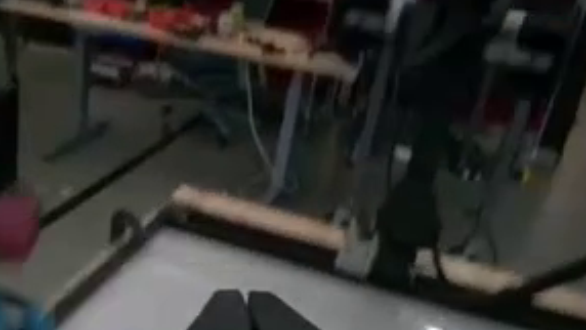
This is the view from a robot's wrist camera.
Between pixel (74, 240) and pixel (462, 292), the greater distance from the camera belongs to pixel (74, 240).
The real-world distance between pixel (462, 292) and pixel (199, 70) is approximately 3.40 metres.
Comparing how far pixel (199, 70) and pixel (330, 253) are from the camera, the nearer is pixel (330, 253).
Measured in 3D, the distance from pixel (582, 197) to pixel (308, 3) is 2.05 metres.
Comparing pixel (308, 3) and pixel (277, 251), the more distant object is pixel (308, 3).
The image puts pixel (582, 197) at a depth of 4.25 metres.
Going straight from pixel (330, 253) to pixel (277, 251) covers 0.09 metres.
